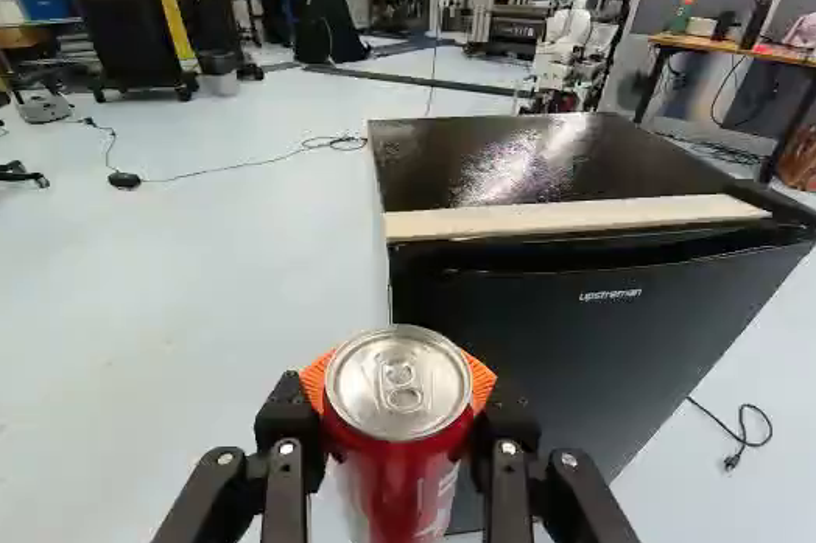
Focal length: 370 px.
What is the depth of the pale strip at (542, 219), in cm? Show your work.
True span ~ 42.7 cm
Edge pixels: (384, 228), (757, 207)
Apparent span = sqrt((757 - 384)**2 + (228 - 207)**2) = 374 px
Distance = focal length * true span / apparent span = 370 * 42.7 / 374 = 42.2 cm
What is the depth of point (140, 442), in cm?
102.8
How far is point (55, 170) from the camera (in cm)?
246.3
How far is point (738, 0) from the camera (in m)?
2.404
